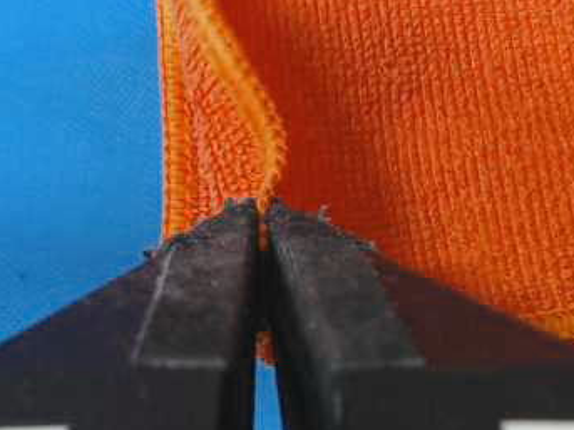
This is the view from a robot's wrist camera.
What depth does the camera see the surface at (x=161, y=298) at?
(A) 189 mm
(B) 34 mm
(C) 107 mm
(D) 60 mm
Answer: (C)
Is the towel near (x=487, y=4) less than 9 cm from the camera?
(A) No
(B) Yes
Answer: (A)
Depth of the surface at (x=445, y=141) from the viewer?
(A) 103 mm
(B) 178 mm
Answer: (B)
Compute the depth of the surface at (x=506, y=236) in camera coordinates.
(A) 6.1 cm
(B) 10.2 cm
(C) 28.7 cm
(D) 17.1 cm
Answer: (D)
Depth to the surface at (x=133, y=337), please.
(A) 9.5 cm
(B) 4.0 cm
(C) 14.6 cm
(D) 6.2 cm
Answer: (A)
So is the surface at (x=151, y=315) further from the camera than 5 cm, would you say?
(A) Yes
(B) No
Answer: (A)
